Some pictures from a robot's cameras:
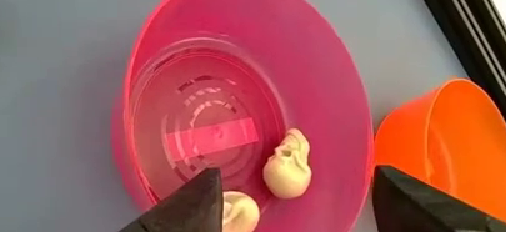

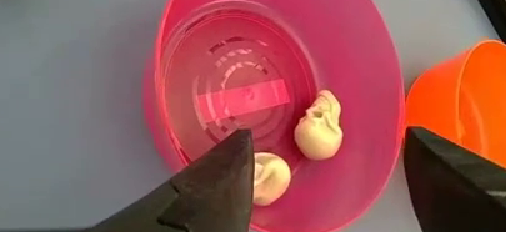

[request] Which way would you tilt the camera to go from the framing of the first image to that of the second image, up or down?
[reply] down
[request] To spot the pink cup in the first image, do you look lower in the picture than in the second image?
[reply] yes
